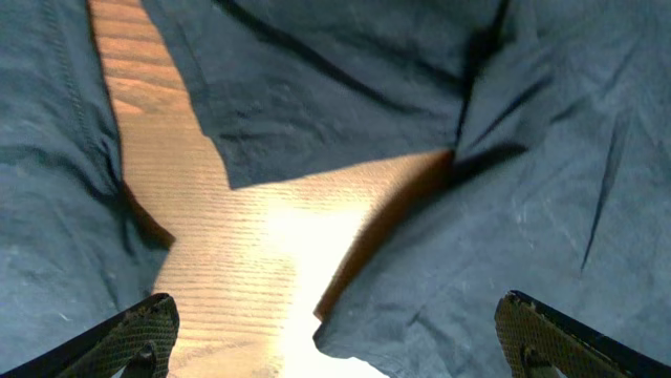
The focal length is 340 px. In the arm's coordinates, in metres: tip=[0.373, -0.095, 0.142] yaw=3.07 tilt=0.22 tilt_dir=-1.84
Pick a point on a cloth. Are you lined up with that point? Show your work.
Cloth: pixel (80, 258)
Where the gripper would land: (328, 186)
Gap right in the picture ≈ -0.166 m
Gap up in the picture ≈ -0.046 m
Picture right, in the arm's axes = (cos(yaw), sin(yaw)) = (cos(3.07), sin(3.07)) = (-0.997, 0.072)
Picture up, in the arm's axes = (-sin(yaw), cos(yaw)) = (-0.072, -0.997)
Move = gap right * picture right + gap up * picture up = -0.166 * (-0.997, 0.072) + (-0.046) * (-0.072, -0.997) = (0.169, 0.034) m
Goal = tip + move = (0.373, -0.095) + (0.169, 0.034) = (0.542, -0.061) m
Length of the move = sqrt(0.169^2 + 0.034^2) = 0.172 m
Lined up (within 0.02 m)? 0.172 >= 0.02, so no
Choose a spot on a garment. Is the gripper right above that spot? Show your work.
Garment: pixel (522, 83)
Where the gripper would land: (328, 186)
Gap right in the picture ≈ 0.130 m
Gap up in the picture ≈ 0.071 m
Picture right, in the arm's axes = (cos(yaw), sin(yaw)) = (cos(3.07), sin(3.07)) = (-0.997, 0.072)
Picture up, in the arm's axes = (-sin(yaw), cos(yaw)) = (-0.072, -0.997)
Move = gap right * picture right + gap up * picture up = 0.130 * (-0.997, 0.072) + 0.071 * (-0.072, -0.997) = (-0.135, -0.061) m
Goal = tip + move = (0.373, -0.095) + (-0.135, -0.061) = (0.238, -0.156) m
Length of the move = sqrt((-0.135)^2 + (-0.061)^2) = 0.148 m
Lined up (within 0.02 m)? 0.148 >= 0.02, so no
